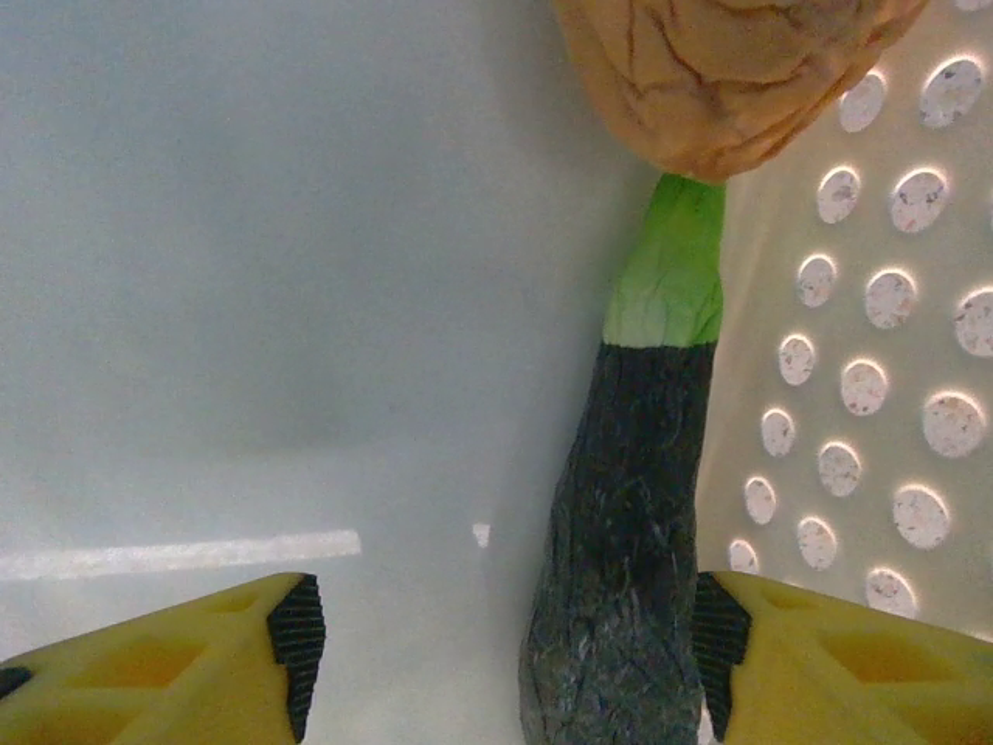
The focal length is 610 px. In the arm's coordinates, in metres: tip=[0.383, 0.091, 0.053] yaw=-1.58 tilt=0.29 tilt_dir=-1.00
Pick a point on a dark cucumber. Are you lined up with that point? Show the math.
Dark cucumber: pixel (629, 530)
Where the gripper would land: (464, 497)
Gap right in the picture ≈ 0.025 m
Gap up in the picture ≈ 0.002 m
Picture right, in the arm's axes = (cos(yaw), sin(yaw)) = (cos(-1.58), sin(-1.58)) = (-0.009, -1.000)
Picture up, in the arm's axes = (-sin(yaw), cos(yaw)) = (1.000, -0.009)
Move = gap right × picture right + gap up × picture up = 0.025 × (-0.009, -1.000) + 0.002 × (1.000, -0.009) = (0.002, -0.025) m
Target = tip + move = (0.383, 0.091) + (0.002, -0.025) = (0.385, 0.066) m
Length of the move = √(0.002² + (-0.025)²) = 0.025 m
Lined up (within 0.02 m)? 0.025 ≥ 0.02, so no
